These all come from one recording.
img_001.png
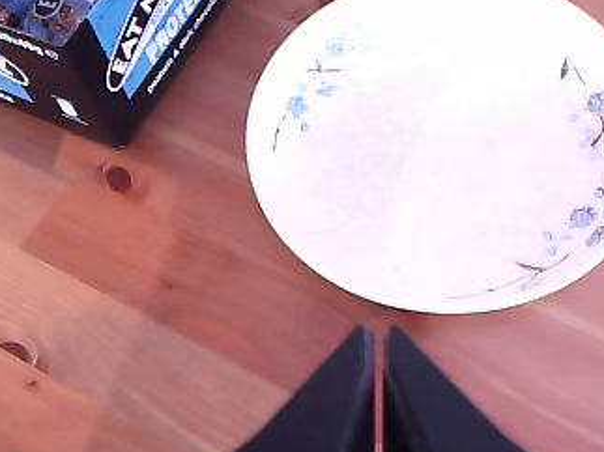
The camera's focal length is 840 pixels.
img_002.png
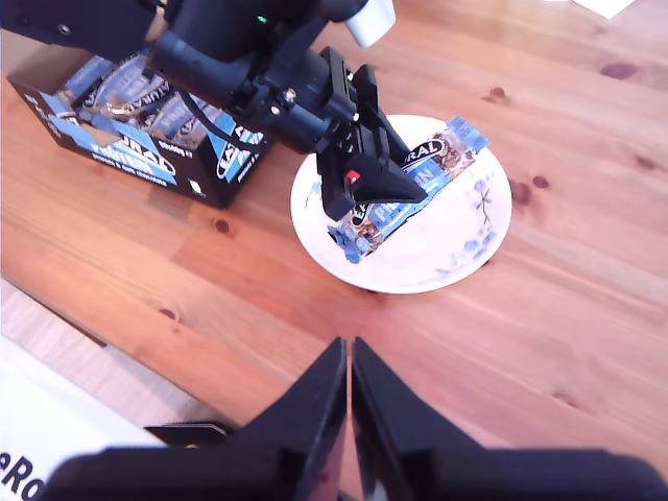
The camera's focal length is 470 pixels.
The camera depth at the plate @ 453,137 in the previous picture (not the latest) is forty-three centimetres.
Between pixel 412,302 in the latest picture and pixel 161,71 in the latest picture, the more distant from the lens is pixel 412,302 in the latest picture.
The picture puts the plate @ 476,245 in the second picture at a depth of forty-one centimetres.
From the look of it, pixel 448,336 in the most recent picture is thirty-nine centimetres from the camera.
